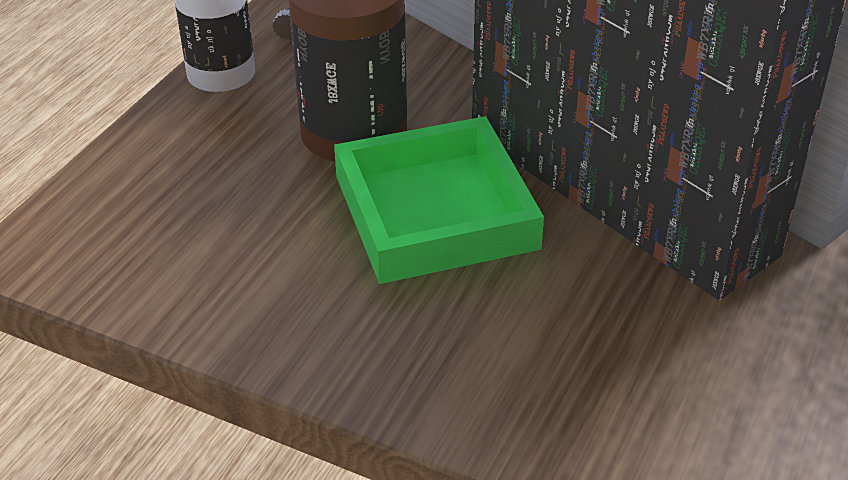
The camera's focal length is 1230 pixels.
the spot at pixel (179, 441) camera distance ... 1.727 m
the tray @ (437, 199) camera distance ... 0.676 m
the spot at pixel (67, 132) camera distance ... 2.263 m
the spot at pixel (831, 185) camera distance ... 0.624 m
the spot at pixel (166, 48) camera distance ... 2.468 m
the spot at pixel (834, 138) camera distance ... 0.609 m
depth of the spot at pixel (497, 220) ... 0.633 m
the spot at pixel (564, 145) depth value ... 0.660 m
